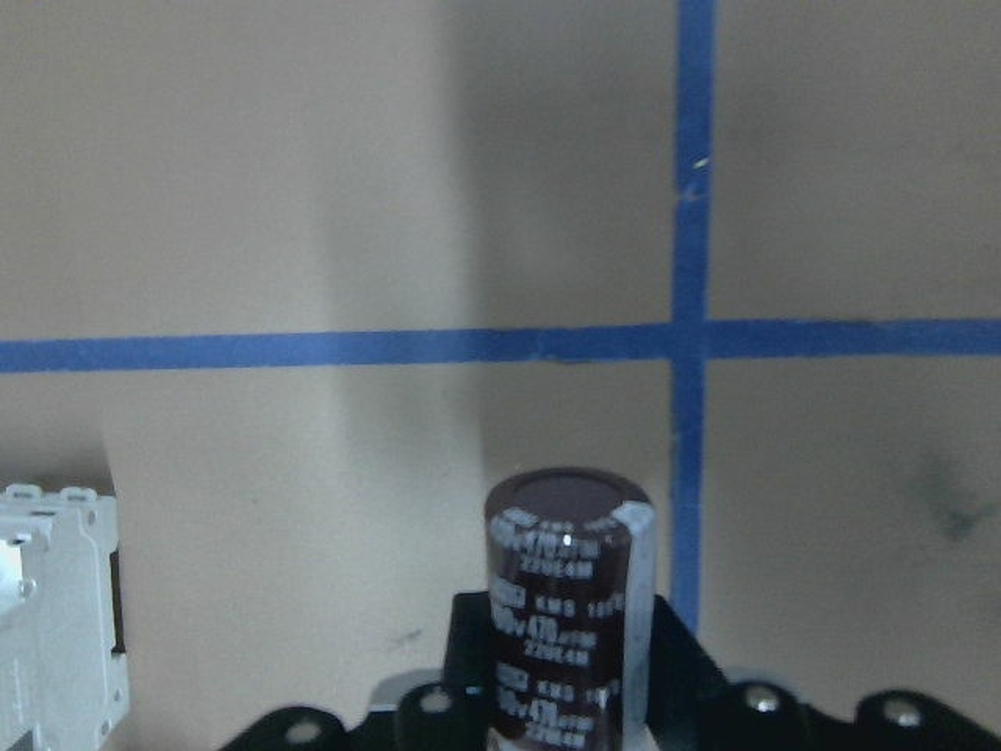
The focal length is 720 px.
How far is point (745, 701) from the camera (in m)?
0.110
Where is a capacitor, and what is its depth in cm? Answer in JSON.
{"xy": [571, 540], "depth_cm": 12.4}
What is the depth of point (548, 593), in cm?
12.5
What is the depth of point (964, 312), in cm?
20.0
